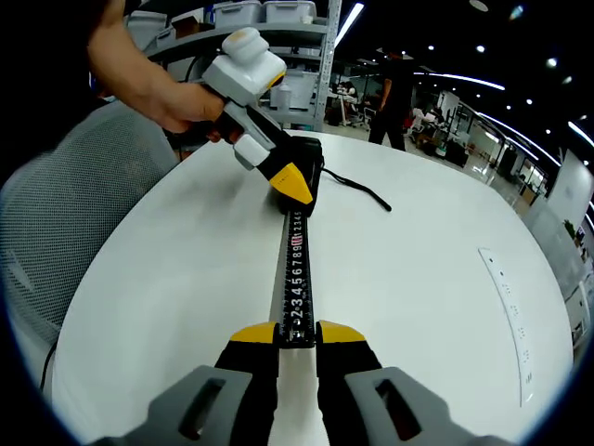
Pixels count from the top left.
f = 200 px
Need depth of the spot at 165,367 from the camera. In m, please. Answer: About 0.100 meters.
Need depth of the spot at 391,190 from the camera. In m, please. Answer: About 0.335 meters.
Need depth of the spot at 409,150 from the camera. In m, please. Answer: About 3.321 meters.
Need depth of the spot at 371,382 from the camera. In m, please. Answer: About 0.050 meters.
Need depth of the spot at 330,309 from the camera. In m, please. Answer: About 0.162 meters.
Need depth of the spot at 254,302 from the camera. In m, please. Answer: About 0.159 meters.
